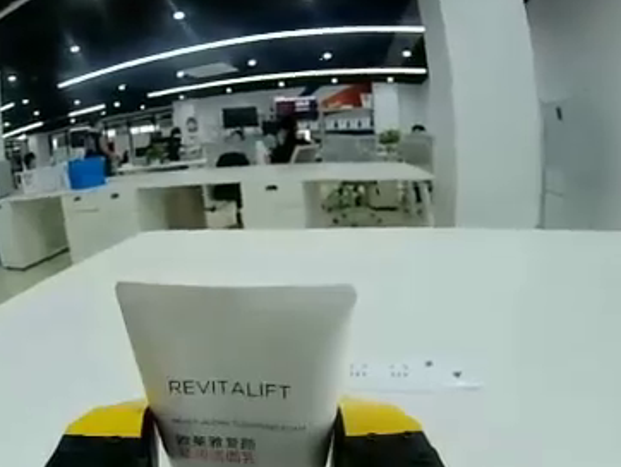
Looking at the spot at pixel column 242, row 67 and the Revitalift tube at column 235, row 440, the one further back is the spot at pixel column 242, row 67.
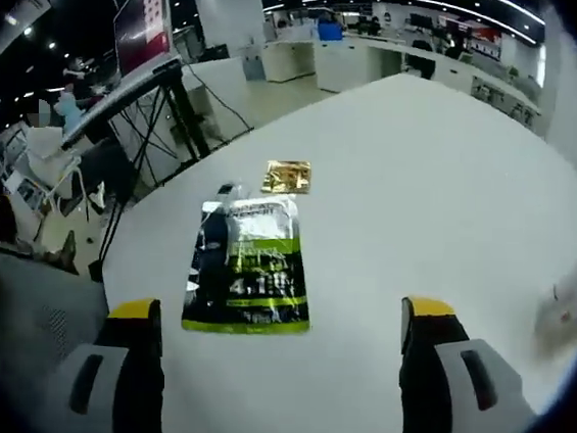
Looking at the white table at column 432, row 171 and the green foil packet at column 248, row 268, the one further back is the white table.
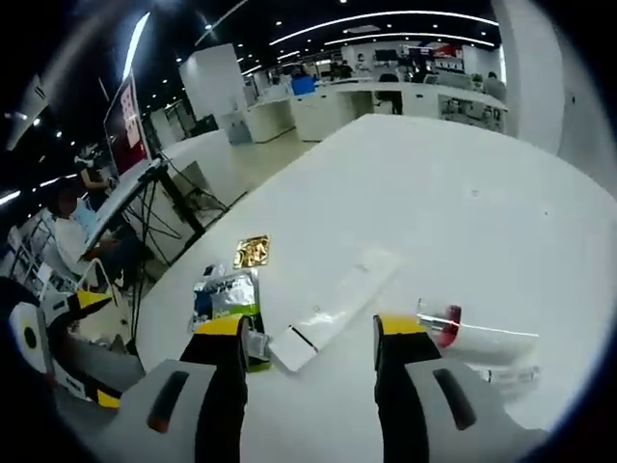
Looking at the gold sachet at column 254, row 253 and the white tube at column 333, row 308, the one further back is the gold sachet.
